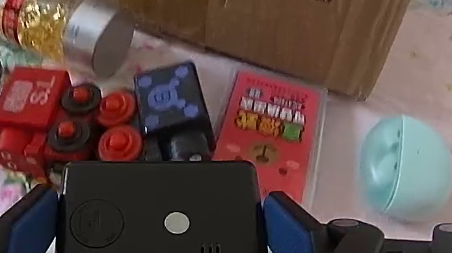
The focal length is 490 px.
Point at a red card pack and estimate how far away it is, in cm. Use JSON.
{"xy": [274, 116], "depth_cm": 23.9}
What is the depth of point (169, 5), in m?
0.267
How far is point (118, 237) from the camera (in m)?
0.133
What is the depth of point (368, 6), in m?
0.210
